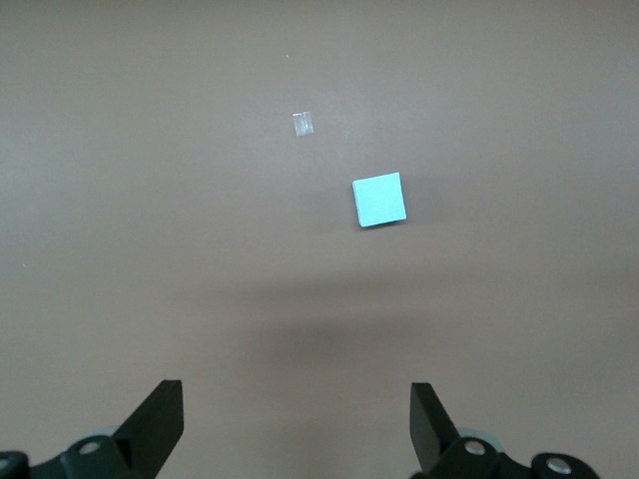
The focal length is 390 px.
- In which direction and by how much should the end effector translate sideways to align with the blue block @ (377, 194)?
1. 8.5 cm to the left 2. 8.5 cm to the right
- 2.
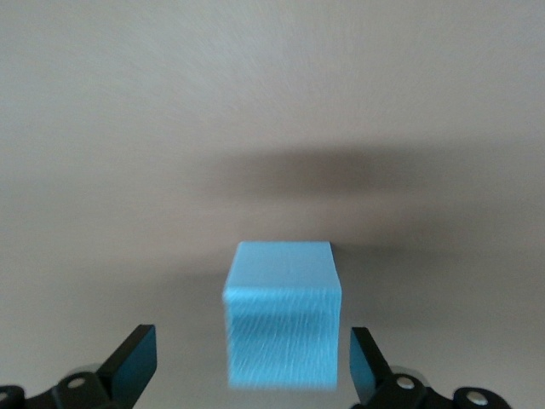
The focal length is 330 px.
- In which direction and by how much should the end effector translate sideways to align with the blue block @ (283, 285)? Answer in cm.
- 1.4 cm to the right
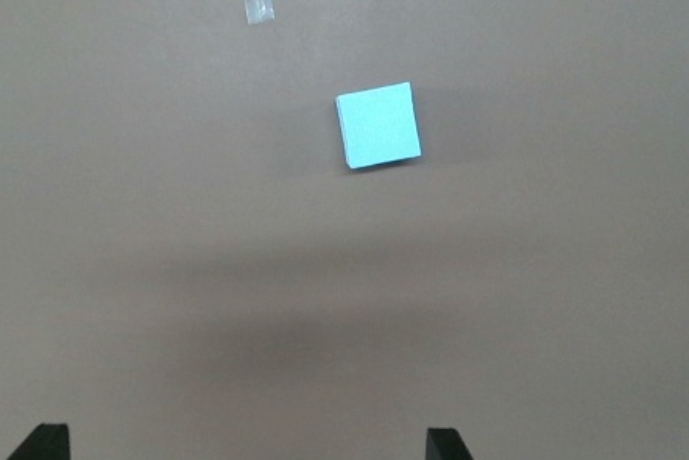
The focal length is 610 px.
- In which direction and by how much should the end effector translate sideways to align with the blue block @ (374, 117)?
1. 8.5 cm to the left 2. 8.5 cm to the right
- 2.
